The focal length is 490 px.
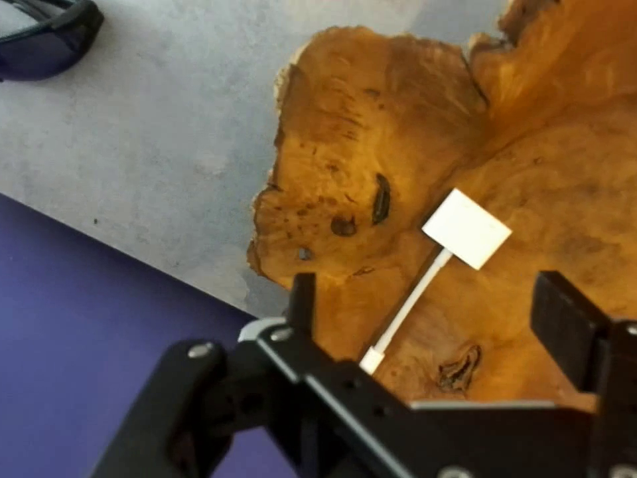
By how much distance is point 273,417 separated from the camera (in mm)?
119

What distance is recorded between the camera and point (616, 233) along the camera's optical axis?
0.245 meters

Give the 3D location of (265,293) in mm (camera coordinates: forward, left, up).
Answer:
(317, 35, -36)

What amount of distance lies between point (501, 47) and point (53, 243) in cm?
29.7

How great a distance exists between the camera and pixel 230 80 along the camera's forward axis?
0.271m

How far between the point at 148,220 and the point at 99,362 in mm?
91

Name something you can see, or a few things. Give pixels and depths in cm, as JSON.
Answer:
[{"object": "wooden bowl", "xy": [622, 186], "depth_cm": 23.6}, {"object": "white lightning av digital adapter", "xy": [467, 229], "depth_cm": 24.8}]

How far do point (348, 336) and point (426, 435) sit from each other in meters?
0.201

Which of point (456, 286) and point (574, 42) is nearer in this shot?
point (574, 42)

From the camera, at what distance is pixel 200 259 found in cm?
31.7

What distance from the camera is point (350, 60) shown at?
208mm

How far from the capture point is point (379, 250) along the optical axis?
10.20 inches

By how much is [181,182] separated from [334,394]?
236 mm

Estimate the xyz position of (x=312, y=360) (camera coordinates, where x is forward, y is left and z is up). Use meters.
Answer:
(0.106, 0.001, -0.026)

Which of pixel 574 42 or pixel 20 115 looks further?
pixel 20 115

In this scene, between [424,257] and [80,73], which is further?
[80,73]

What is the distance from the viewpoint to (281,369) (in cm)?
10.7

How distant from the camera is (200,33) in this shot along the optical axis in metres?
0.265
